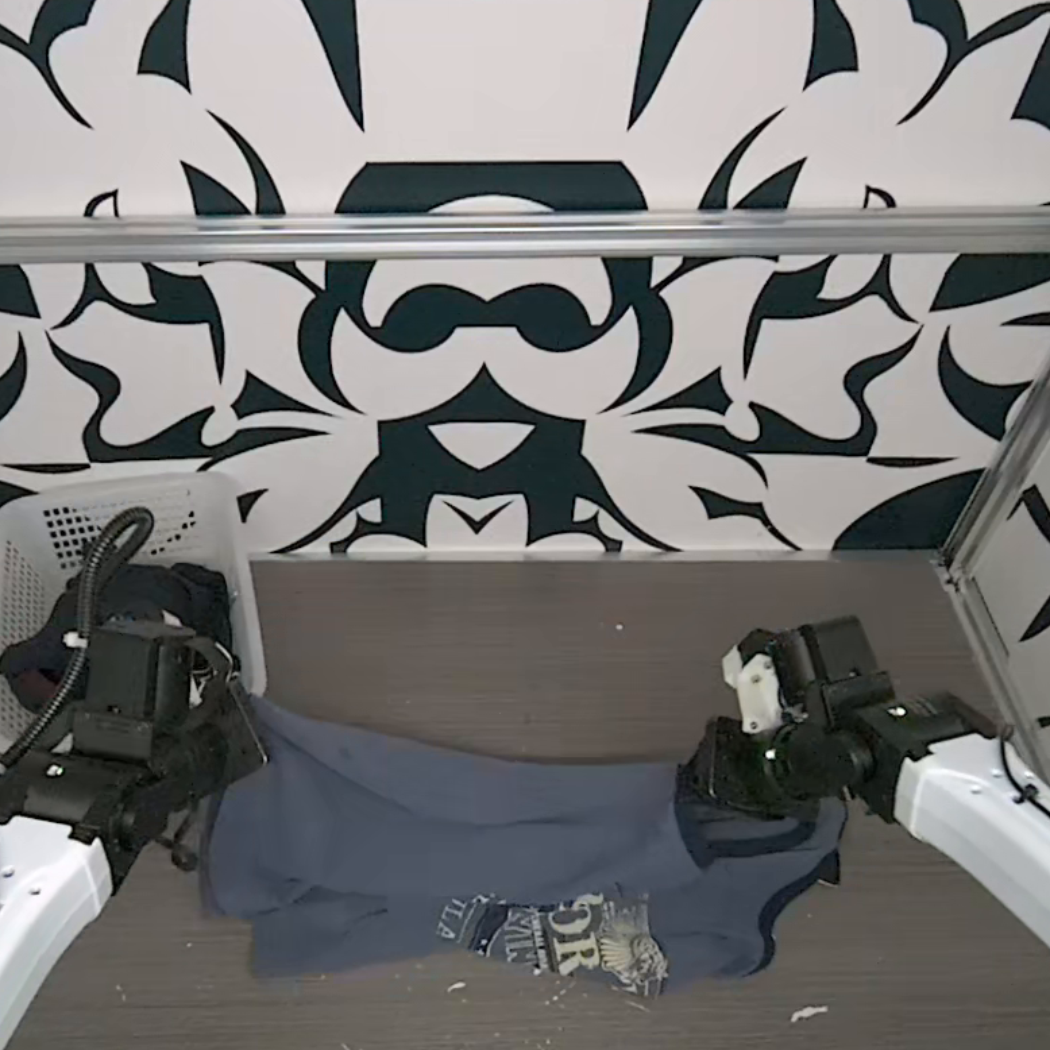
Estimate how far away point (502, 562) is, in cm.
126.5
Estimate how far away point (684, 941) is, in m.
0.903
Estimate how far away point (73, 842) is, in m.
0.540
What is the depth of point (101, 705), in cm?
61.6
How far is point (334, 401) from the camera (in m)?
1.124
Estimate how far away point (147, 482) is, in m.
1.180
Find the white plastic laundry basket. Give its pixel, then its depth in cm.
(37, 544), 117.0 cm
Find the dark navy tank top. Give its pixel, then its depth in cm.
(193, 599), 106.5 cm
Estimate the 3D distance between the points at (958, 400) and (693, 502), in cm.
30.1
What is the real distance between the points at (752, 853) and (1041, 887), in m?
0.435
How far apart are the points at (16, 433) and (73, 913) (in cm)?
77.5
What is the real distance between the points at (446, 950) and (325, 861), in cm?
13.5
